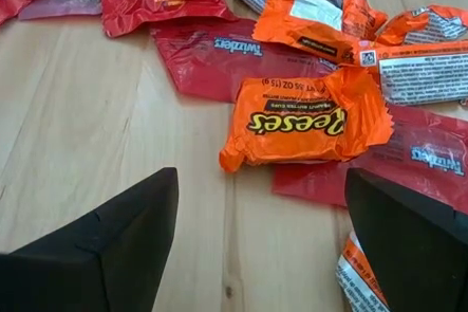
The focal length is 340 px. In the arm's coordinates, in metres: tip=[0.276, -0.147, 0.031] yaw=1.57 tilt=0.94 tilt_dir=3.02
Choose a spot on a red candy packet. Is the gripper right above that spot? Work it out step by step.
Red candy packet: pixel (438, 158)
Going straight down, the gripper lands at: (245, 222)
Error right in the picture ≈ 0.091 m
Error up in the picture ≈ 0.032 m
Picture right, in the arm's axes = (cos(yaw), sin(yaw)) = (cos(1.57), sin(1.57)) = (0.001, 1.000)
Picture up, in the arm's axes = (-sin(yaw), cos(yaw)) = (-1.000, 0.001)
Move = error right × picture right + error up × picture up = 0.091 × (0.001, 1.000) + 0.032 × (-1.000, 0.001) = (-0.032, 0.091) m
Goal = tip + move = (0.276, -0.147) + (-0.032, 0.091) = (0.244, -0.056) m
Length of the move = √((-0.032)² + 0.091²) = 0.096 m
Lined up (within 0.02 m)? 0.096 ≥ 0.02, so no
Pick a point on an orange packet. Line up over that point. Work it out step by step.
Orange packet: pixel (307, 120)
Going straight down, the gripper lands at: (245, 222)
Error right in the picture ≈ 0.026 m
Error up in the picture ≈ 0.042 m
Picture right, in the arm's axes = (cos(yaw), sin(yaw)) = (cos(1.57), sin(1.57)) = (0.001, 1.000)
Picture up, in the arm's axes = (-sin(yaw), cos(yaw)) = (-1.000, 0.001)
Move = error right × picture right + error up × picture up = 0.026 × (0.001, 1.000) + 0.042 × (-1.000, 0.001) = (-0.042, 0.026) m
Goal = tip + move = (0.276, -0.147) + (-0.042, 0.026) = (0.234, -0.121) m
Length of the move = √((-0.042)² + 0.026²) = 0.049 m
Lined up before moving (within 0.02 m)? 0.049 ≥ 0.02, so no
